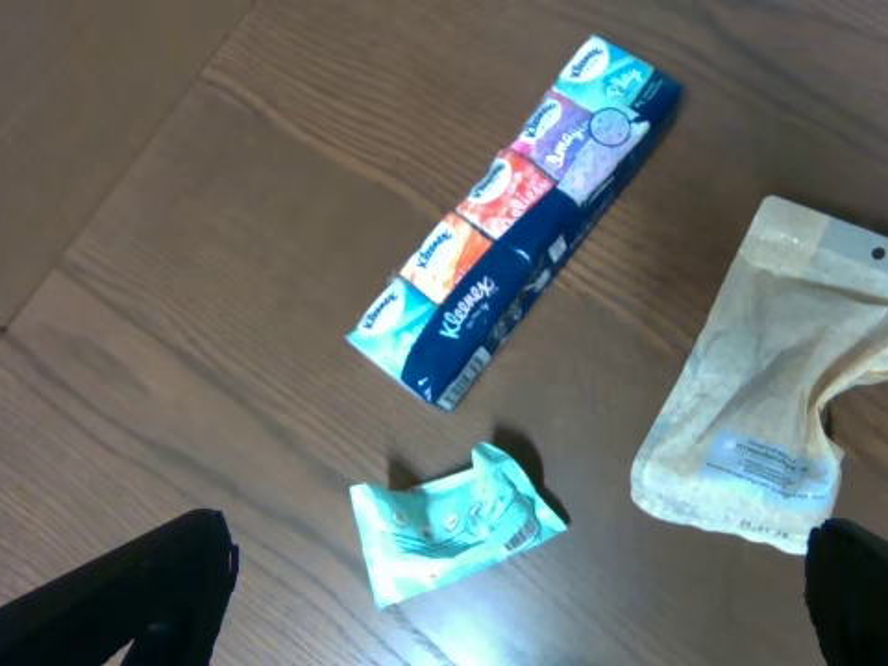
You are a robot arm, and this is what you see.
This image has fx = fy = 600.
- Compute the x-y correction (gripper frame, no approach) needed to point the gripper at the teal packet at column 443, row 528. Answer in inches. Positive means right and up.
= -1.9, -8.0
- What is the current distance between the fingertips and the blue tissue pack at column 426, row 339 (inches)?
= 11.1
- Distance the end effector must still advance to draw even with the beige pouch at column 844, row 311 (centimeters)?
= 26.5
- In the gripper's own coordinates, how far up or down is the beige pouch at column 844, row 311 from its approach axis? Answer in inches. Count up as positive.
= -3.0
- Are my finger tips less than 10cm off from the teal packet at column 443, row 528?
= No
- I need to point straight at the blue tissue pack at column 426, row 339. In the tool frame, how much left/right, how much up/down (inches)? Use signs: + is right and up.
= -2.2, -3.7
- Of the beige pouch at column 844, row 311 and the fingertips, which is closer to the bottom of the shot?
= The fingertips
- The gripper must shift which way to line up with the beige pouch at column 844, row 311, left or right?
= right
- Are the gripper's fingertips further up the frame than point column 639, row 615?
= Yes
